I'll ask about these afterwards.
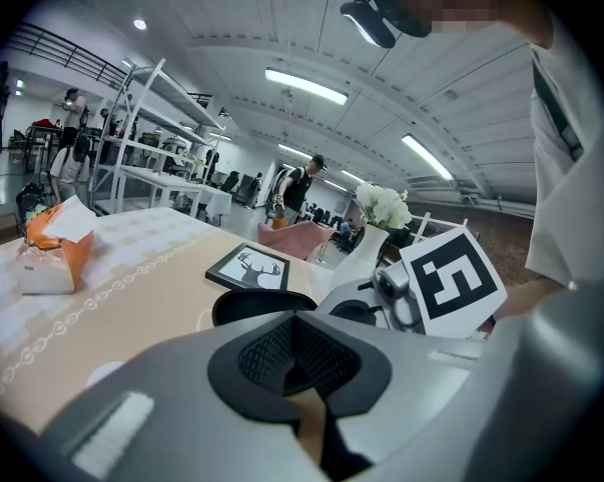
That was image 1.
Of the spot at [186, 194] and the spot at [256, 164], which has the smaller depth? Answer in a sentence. Between the spot at [186, 194] and the spot at [256, 164], the one closer to the camera is the spot at [186, 194].
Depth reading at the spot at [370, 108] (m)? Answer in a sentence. From the viewpoint of this photo, the spot at [370, 108] is 1.92 meters away.
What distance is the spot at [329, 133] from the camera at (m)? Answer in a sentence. Measured from the camera, the spot at [329, 133] is 3.19 meters away.
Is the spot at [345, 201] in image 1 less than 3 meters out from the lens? no
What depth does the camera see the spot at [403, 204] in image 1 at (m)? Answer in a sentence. The distance from the camera to the spot at [403, 204] in image 1 comes out to 0.29 meters.
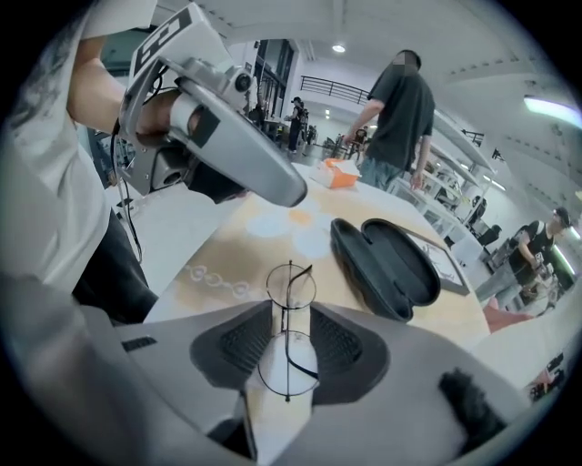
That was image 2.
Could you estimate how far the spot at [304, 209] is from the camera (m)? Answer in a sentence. The distance from the camera to the spot at [304, 209] comes out to 0.27 meters.
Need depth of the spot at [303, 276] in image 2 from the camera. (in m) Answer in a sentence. The spot at [303, 276] in image 2 appears at a camera distance of 0.16 meters.
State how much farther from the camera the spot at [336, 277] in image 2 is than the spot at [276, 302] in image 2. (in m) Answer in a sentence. The spot at [336, 277] in image 2 is more remote from the camera than the spot at [276, 302] in image 2 by 0.04 meters.
